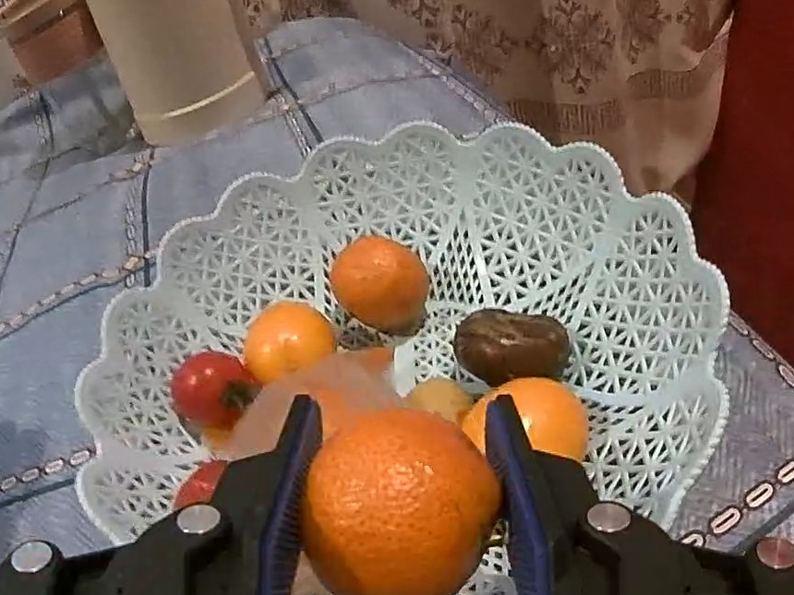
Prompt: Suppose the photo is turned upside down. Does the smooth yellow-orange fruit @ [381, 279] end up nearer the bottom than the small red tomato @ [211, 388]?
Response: yes

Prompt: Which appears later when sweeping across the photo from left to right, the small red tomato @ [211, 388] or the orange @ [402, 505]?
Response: the orange

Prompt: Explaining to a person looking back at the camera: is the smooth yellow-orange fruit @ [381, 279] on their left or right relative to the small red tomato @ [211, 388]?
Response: left

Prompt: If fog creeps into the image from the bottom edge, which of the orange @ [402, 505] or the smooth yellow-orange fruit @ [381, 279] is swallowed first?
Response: the orange

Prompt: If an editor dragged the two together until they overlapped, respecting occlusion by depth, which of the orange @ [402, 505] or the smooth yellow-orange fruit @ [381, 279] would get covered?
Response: the smooth yellow-orange fruit

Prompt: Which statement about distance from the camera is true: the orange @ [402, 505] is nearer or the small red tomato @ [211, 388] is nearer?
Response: the orange is nearer

